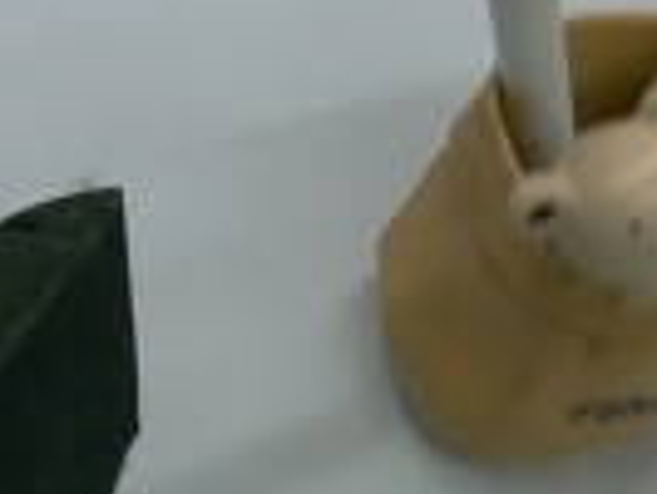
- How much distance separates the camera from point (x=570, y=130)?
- Approx. 20.4 cm
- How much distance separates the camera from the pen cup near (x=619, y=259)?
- Approx. 16.5 cm
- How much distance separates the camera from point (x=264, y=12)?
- Approx. 31.4 cm
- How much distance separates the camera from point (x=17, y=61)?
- Approx. 29.0 cm
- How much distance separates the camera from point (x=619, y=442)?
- Approx. 25.1 cm
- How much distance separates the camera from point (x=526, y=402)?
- Approx. 21.3 cm
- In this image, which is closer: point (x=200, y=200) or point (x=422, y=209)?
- Point (x=422, y=209)
